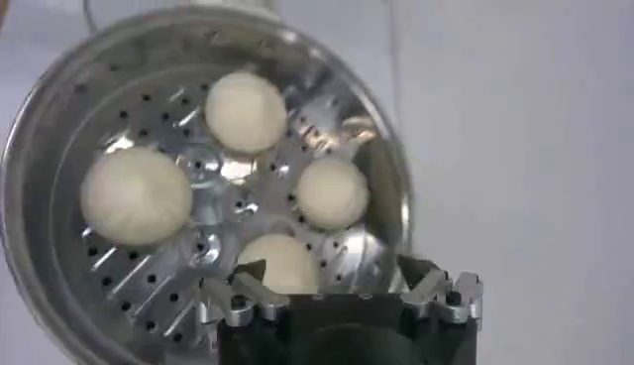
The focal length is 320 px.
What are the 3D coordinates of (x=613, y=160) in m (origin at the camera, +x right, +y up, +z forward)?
(0.345, 0.032, 0.373)

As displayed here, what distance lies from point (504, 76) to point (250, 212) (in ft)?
1.314

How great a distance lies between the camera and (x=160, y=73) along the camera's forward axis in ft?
0.959

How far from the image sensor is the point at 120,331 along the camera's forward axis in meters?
0.233

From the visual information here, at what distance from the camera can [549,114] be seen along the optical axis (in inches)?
16.06

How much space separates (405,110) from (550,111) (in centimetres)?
26.0

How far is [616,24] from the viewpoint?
0.378 meters

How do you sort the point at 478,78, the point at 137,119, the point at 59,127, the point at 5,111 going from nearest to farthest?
the point at 59,127 < the point at 137,119 < the point at 5,111 < the point at 478,78

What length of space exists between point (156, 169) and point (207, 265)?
0.302 ft

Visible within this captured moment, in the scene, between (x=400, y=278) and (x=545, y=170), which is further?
(x=545, y=170)

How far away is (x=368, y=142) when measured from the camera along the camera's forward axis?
1.066ft

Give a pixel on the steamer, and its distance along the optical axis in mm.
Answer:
(392, 169), 304 mm

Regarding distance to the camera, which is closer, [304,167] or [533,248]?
[304,167]

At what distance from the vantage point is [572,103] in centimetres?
39.8

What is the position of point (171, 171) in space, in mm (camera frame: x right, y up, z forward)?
(-112, 12, 244)

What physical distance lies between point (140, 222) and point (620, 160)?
19.71 inches

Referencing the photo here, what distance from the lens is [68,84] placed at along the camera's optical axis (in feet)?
0.689

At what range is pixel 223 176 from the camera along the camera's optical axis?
0.300 metres
